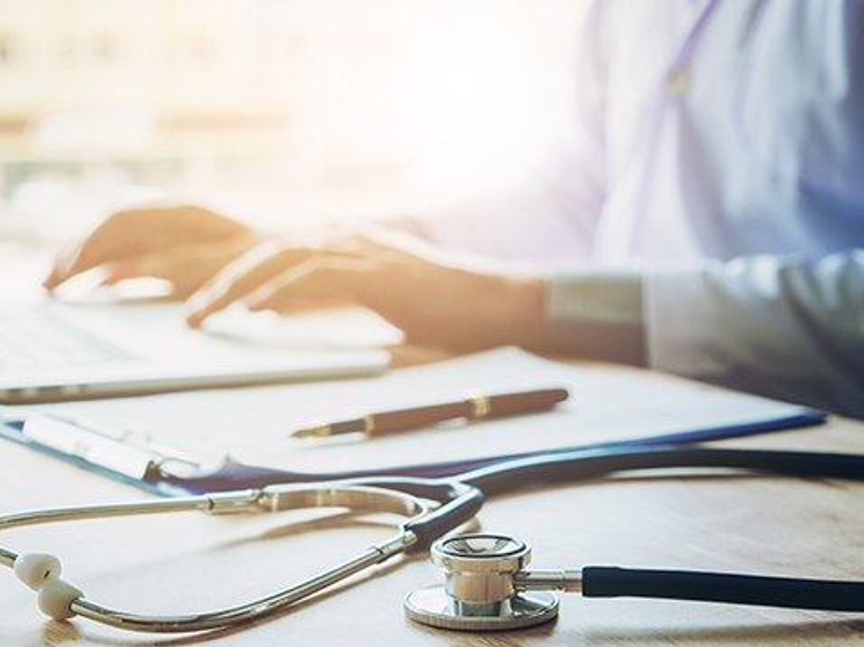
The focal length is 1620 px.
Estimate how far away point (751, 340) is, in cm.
73.8
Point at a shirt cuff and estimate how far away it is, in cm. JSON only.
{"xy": [595, 315], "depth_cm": 77.5}
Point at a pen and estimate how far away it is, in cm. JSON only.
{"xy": [441, 412], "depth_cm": 61.7}
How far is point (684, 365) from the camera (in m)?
0.747
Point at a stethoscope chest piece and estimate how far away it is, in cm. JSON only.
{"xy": [479, 588], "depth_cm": 43.4}
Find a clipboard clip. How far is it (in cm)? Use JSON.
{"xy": [111, 447], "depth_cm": 55.6}
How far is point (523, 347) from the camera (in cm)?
80.2
